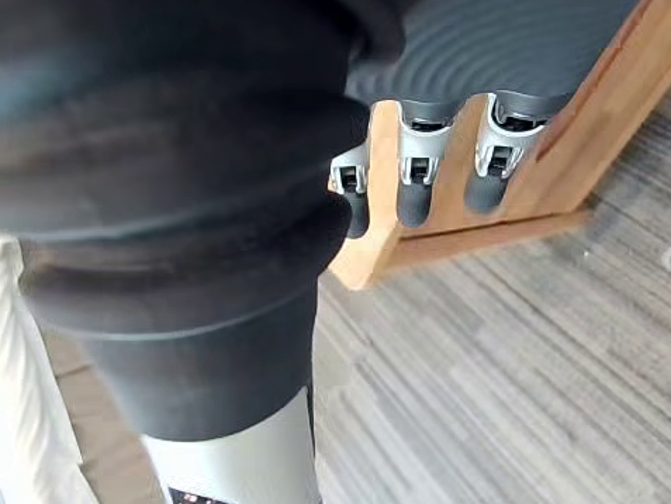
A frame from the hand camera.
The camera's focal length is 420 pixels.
Input: Which is closer to the camera if you compare the surface at (466, 430) and the surface at (308, 7)?
Output: In this photo, of the surface at (466, 430) and the surface at (308, 7), the one closer to the camera is the surface at (308, 7).
Input: Let me know the depth of the surface at (117, 437).
Output: From the viewpoint of this photo, the surface at (117, 437) is 1.376 m away.
Input: Find the distance between the surface at (239, 397) and the camera.
Output: The camera is separated from the surface at (239, 397) by 0.068 m.
Input: From the viewpoint of this shot, is the surface at (242, 470) under 0.2 m away? (yes/no)
Output: Yes
